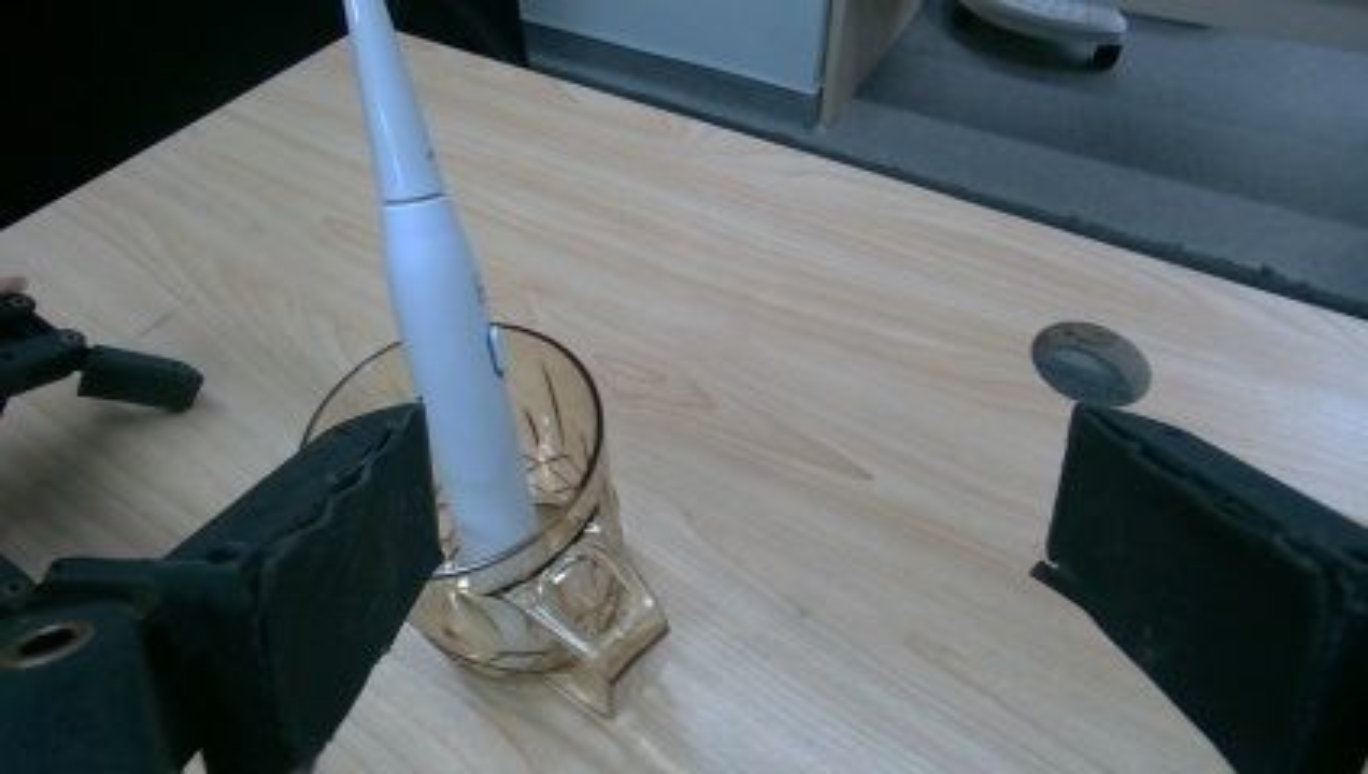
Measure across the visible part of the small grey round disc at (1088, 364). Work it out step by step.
Physical span ≈ 5.0 cm
Edges: (1034, 364), (1146, 364)
Span in the image = 1146 - 1034 = 112 px
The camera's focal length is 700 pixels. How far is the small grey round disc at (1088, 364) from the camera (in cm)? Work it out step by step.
Distance from the camera = focal length * physical span / span in the image = 700 * 5.0 / 112 = 31.2 cm
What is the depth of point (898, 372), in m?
0.311
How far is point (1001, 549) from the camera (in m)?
0.258
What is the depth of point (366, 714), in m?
0.231
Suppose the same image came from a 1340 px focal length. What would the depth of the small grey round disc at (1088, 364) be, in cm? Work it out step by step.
Distance from the camera = focal length * physical span / span in the image = 1340 * 5.0 / 112 = 59.8 cm
